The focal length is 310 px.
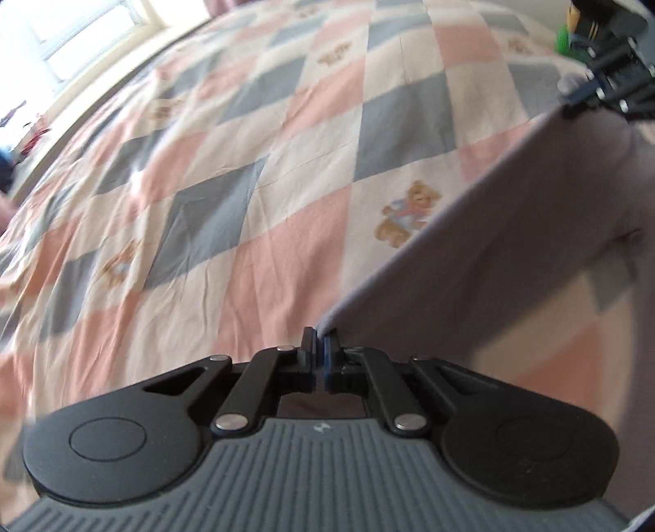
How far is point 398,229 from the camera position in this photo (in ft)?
0.861

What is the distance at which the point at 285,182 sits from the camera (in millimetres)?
321

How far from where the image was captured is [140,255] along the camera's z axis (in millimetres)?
332

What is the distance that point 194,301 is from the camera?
0.288 meters

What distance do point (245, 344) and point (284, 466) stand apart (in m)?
0.220

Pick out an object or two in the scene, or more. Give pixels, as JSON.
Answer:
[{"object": "mauve-grey garment", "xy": [511, 228]}]

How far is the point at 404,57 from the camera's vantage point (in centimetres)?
36.4

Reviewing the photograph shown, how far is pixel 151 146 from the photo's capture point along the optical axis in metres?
0.440

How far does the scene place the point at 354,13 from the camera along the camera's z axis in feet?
1.683

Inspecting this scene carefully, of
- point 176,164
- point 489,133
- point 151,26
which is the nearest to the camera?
point 489,133

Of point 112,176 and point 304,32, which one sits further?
point 304,32

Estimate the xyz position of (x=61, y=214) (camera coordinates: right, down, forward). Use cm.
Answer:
(-50.2, -8.9, 42.6)

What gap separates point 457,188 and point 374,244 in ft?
0.344

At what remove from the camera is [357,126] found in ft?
1.084

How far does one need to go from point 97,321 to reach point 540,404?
407mm

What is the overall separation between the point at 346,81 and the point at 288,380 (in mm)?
413

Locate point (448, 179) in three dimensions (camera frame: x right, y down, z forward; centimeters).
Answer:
(12.7, -8.1, 28.0)

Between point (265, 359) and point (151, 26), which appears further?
point (151, 26)
